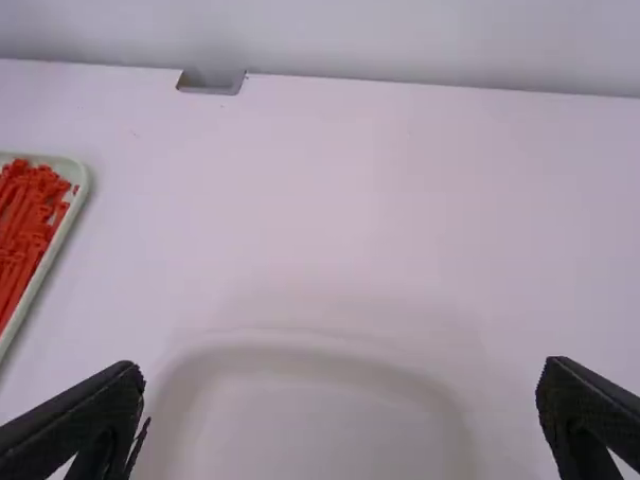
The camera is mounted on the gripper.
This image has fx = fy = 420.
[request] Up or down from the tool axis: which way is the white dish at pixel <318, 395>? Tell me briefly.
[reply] It's down in the gripper's frame.
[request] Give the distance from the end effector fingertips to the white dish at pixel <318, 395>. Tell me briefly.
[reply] roughly 17.5 cm
